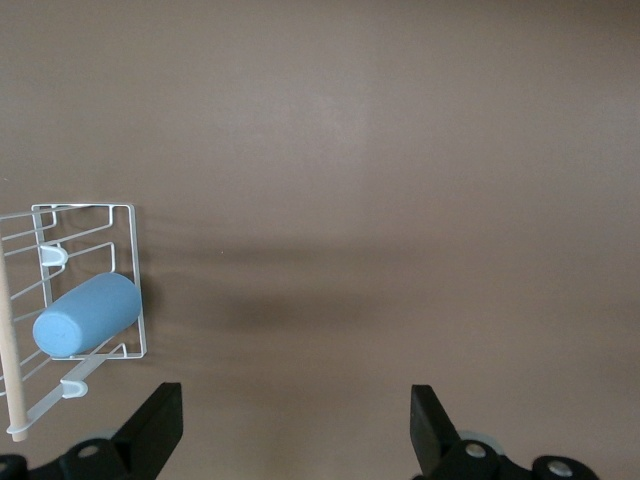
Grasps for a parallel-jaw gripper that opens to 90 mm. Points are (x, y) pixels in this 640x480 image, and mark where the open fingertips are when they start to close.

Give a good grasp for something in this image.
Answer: [[52, 291], [104, 350]]

